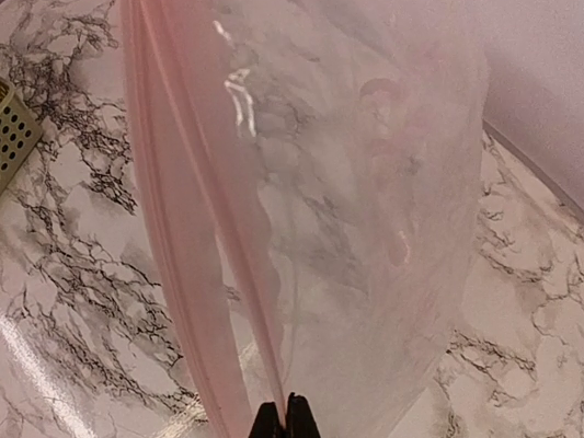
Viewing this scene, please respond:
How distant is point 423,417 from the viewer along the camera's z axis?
274 mm

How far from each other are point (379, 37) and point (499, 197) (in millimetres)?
208

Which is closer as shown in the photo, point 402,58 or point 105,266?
point 105,266

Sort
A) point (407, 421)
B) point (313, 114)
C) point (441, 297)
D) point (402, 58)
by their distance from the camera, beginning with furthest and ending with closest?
point (402, 58), point (313, 114), point (441, 297), point (407, 421)

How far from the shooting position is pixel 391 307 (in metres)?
0.299

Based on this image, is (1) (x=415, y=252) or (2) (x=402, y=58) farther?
(2) (x=402, y=58)

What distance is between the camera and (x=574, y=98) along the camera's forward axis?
0.288m

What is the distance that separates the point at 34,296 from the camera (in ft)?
0.962

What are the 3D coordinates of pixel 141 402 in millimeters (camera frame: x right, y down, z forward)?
(-122, 151, 268)

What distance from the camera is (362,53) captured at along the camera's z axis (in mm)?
363

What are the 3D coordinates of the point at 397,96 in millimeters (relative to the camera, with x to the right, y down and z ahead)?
(104, -120, 351)

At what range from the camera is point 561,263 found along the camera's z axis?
0.326 metres

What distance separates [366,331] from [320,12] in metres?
0.325

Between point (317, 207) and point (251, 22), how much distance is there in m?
0.213

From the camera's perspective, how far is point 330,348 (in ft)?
0.929

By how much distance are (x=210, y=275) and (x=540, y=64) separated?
1.198 feet

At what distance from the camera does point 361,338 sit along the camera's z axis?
288mm

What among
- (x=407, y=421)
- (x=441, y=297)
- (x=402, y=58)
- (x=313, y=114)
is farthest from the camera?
(x=402, y=58)

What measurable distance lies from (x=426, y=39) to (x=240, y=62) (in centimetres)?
20.4

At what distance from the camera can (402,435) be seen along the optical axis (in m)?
0.268

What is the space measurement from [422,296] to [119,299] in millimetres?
259

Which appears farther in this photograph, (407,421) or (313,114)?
(313,114)

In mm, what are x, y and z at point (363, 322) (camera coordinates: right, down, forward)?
(58, 83, 292)
